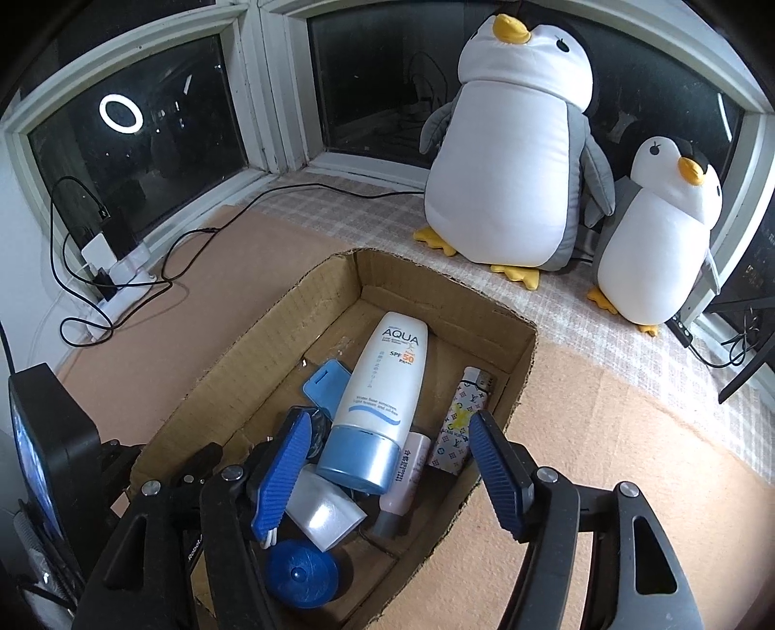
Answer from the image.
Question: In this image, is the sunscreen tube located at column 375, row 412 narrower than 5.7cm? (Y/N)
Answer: Y

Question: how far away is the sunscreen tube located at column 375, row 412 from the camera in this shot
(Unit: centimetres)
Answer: I'd estimate 17.3cm.

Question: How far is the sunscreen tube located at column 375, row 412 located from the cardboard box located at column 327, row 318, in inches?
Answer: It comes to 4.4in.

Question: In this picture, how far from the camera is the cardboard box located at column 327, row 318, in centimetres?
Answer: It's about 25.5cm away.

